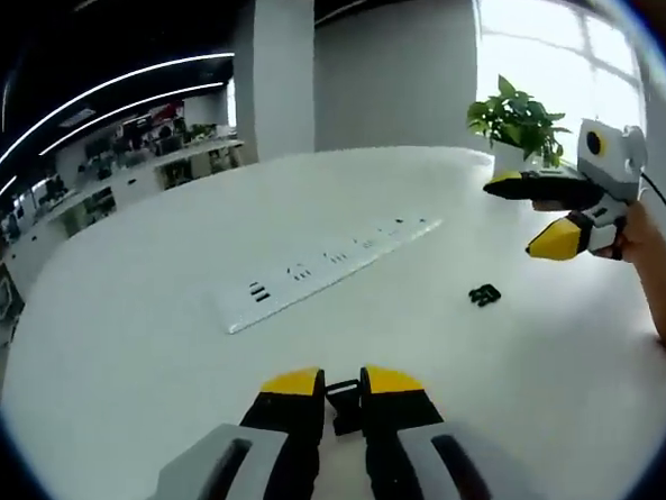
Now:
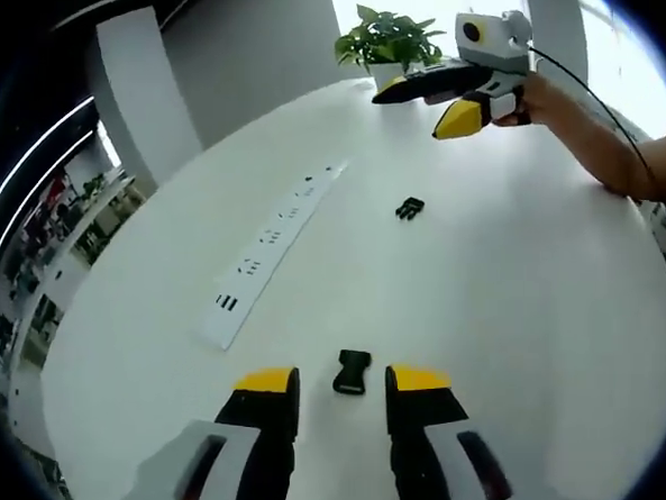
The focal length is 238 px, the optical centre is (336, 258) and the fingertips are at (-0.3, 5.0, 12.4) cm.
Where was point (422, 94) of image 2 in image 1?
[532, 197]
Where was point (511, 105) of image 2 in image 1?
[610, 237]
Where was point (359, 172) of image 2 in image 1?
[450, 239]
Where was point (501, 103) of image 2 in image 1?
[601, 234]
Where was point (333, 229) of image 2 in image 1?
[398, 280]
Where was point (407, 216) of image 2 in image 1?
[479, 301]
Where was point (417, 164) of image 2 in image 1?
[505, 258]
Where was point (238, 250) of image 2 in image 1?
[296, 253]
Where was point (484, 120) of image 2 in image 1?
[580, 247]
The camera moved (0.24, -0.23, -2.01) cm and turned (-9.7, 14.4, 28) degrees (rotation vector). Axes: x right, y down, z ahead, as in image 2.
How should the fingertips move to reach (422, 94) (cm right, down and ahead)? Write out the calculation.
In image 1: (532, 197)
Lens distortion: too large to triangulate
Depth by eye ≈ 20.4 cm
Right of the camera ≈ 9.5 cm
Down from the camera ≈ -17.9 cm
Offset = (right, down, depth) - fingertips = (9.5, -17.9, 20.4) - (-0.3, 5.0, 12.4) = (9.8, -22.9, 8.0) cm
Between the fingers? no
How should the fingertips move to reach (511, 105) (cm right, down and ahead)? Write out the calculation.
In image 1: (610, 237)
Lens distortion: too large to triangulate
Depth by eye ≈ 13.5 cm
Right of the camera ≈ 15.6 cm
Down from the camera ≈ -13.7 cm
Offset = (right, down, depth) - fingertips = (15.6, -13.7, 13.5) - (-0.3, 5.0, 12.4) = (15.9, -18.7, 1.1) cm
Between the fingers? no
